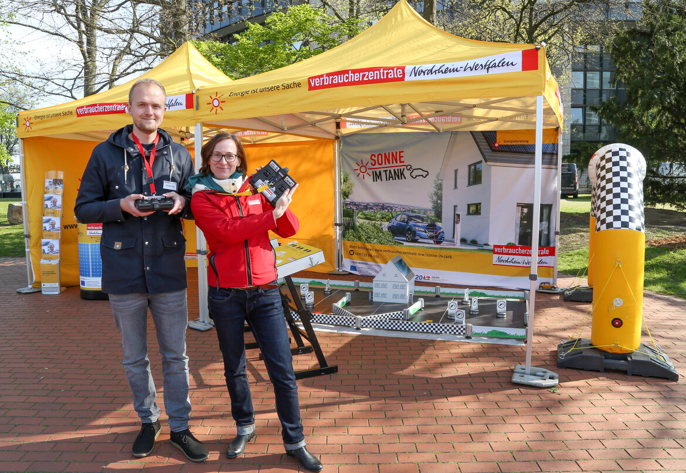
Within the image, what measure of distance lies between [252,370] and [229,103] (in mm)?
2877

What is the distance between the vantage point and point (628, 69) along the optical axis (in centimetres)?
1127

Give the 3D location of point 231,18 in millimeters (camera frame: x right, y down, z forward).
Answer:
(-4221, -8275, 17812)

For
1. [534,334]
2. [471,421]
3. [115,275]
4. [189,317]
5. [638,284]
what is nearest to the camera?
[115,275]

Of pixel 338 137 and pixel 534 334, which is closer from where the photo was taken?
pixel 534 334

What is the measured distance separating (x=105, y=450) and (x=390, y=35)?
4828 mm

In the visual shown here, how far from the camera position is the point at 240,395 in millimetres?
2916

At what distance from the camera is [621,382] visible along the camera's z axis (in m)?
4.19

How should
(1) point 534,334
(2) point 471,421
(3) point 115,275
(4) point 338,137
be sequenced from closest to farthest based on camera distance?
(3) point 115,275
(2) point 471,421
(1) point 534,334
(4) point 338,137

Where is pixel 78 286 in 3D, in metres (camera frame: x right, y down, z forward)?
(-4.82, 0.91, 8.55)

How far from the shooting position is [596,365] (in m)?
4.39

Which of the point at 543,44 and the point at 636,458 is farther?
the point at 543,44

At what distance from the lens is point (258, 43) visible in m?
15.0

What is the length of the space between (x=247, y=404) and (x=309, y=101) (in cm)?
296

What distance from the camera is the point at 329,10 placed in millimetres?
22969

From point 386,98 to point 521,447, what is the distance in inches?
120

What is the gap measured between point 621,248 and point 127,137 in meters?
4.16

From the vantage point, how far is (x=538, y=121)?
394 cm

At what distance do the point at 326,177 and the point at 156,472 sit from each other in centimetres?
649

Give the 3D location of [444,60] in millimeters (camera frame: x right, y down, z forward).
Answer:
(896, -1555, 4152)

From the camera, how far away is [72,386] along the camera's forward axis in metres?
4.21

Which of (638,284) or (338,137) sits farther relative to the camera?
(338,137)

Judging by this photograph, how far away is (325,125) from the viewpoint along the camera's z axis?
8.02m
